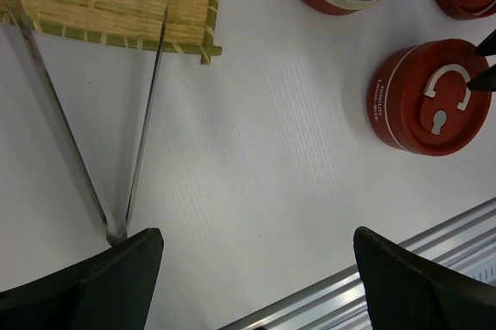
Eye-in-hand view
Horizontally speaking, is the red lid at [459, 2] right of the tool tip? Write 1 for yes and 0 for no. 1
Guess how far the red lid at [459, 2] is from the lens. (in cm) 36.6 cm.
